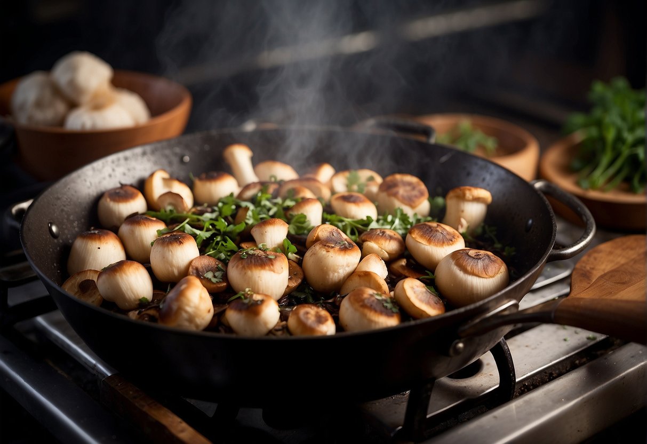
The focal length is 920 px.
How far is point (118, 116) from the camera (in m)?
0.768
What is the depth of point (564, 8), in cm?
124.0
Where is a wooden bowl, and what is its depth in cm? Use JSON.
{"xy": [506, 135], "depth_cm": 91.6}
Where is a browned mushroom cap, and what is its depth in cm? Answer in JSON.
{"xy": [367, 310], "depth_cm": 50.1}
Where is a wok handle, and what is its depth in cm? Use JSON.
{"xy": [577, 211], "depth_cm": 61.4}
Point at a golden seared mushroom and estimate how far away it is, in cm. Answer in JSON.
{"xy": [470, 276], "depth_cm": 53.4}
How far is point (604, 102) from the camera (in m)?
0.907
